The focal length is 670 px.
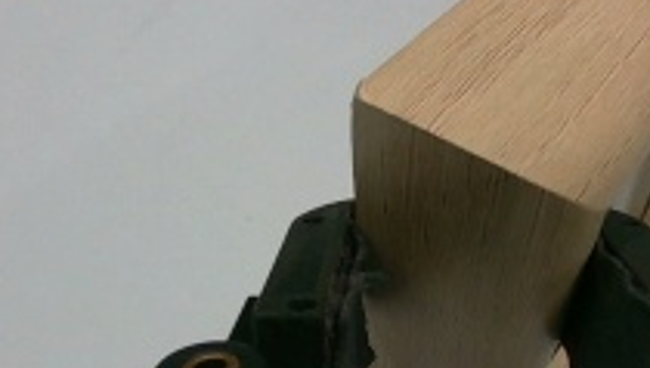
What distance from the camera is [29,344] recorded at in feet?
0.659

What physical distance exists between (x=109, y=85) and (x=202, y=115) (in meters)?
0.044

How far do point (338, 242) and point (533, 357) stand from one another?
0.100 ft

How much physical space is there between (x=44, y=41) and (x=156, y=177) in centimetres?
10.3

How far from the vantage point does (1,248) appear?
0.227 metres

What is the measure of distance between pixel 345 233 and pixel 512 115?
31 mm

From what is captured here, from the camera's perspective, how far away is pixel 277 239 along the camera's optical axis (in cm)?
22.1

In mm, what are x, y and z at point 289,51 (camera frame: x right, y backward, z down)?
(-14, -290, -55)

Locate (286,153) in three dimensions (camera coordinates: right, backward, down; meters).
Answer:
(-0.013, -0.249, -0.011)

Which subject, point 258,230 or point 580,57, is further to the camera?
point 258,230

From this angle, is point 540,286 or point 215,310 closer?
point 540,286

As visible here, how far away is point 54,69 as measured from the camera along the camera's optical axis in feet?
0.957

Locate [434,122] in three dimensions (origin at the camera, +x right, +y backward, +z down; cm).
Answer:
(1.1, -6.9, -0.6)

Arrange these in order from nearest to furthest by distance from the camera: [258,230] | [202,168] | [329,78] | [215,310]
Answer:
[215,310] < [258,230] < [202,168] < [329,78]

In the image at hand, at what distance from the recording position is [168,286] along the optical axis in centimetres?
21.1

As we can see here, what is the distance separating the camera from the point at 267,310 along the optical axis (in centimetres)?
7.3

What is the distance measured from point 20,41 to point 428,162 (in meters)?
0.280

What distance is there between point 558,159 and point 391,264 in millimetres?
31

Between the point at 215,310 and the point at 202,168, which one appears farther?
the point at 202,168

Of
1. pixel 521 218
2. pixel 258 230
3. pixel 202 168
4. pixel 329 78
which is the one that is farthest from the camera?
pixel 329 78

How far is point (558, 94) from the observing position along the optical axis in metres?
0.072

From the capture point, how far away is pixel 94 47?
300mm

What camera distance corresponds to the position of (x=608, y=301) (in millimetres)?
75
